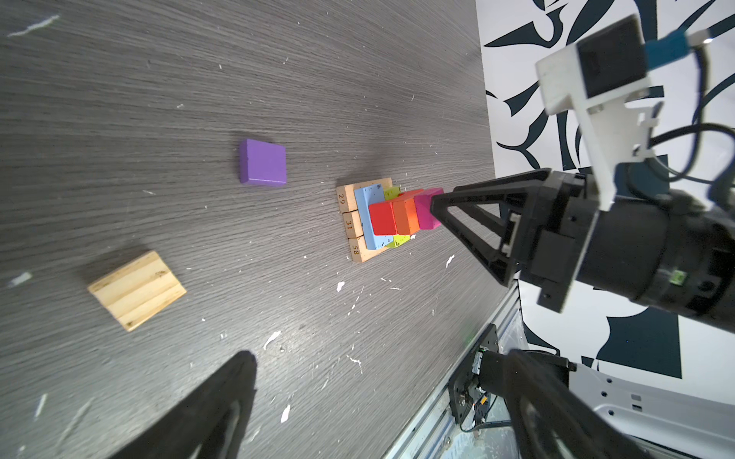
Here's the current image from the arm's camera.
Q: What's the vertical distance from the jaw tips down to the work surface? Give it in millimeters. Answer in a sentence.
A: I'd estimate 138 mm.
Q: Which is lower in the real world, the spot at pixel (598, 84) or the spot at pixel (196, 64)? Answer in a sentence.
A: It's the spot at pixel (196, 64).
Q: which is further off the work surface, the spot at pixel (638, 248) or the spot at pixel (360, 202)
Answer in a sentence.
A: It's the spot at pixel (638, 248).
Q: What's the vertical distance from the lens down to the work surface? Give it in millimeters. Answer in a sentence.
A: It's 206 mm up.
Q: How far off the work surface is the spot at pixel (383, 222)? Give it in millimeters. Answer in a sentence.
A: Its height is 45 mm.
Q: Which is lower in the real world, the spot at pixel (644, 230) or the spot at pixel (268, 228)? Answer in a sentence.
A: The spot at pixel (268, 228) is lower.
